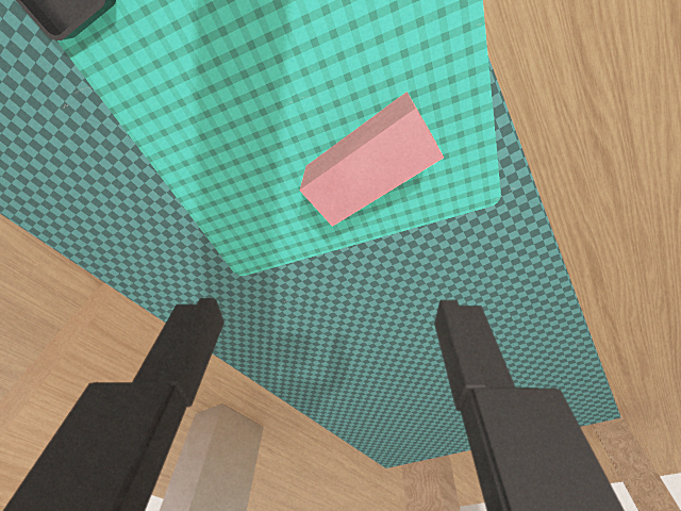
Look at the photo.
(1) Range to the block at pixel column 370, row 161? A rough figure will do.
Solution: Looks like 0.35 m.
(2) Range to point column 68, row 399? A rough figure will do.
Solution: Looks like 1.17 m.
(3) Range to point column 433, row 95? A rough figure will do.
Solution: Looks like 0.37 m.
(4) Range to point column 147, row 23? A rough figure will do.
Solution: Looks like 0.34 m.
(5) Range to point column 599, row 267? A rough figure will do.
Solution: Looks like 1.60 m.
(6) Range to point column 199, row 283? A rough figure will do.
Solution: Looks like 0.56 m.
